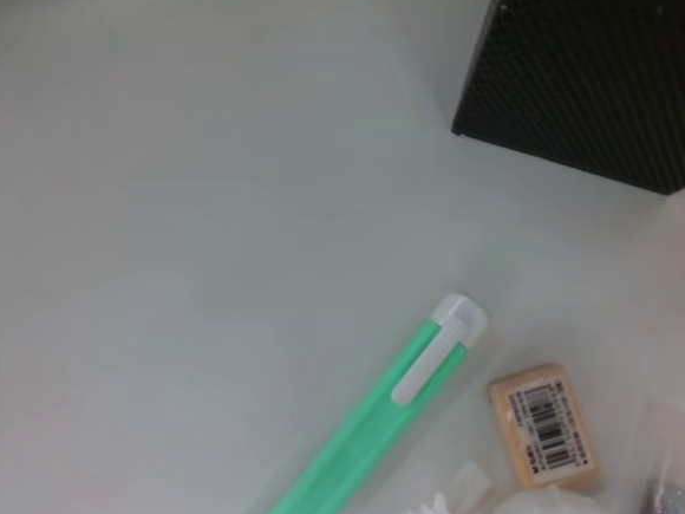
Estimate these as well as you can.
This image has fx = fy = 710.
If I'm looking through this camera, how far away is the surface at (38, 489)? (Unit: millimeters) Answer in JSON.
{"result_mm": 212}
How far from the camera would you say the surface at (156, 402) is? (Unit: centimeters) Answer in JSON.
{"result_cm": 21.5}
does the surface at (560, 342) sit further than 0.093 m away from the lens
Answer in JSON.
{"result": true}
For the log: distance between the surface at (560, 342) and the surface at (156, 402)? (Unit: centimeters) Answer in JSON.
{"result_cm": 12.2}
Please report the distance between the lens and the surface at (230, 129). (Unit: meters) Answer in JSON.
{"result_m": 0.226}
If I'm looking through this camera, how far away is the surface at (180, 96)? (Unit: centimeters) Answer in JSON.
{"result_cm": 22.8}
